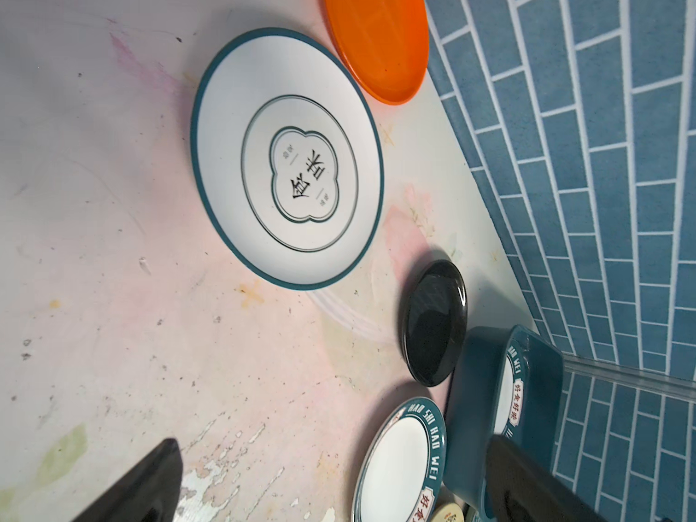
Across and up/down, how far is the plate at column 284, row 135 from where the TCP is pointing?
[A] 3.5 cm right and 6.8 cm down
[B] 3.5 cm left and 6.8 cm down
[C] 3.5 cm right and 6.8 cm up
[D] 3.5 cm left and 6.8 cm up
[D]

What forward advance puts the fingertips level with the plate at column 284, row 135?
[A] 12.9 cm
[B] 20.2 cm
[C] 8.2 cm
[B]

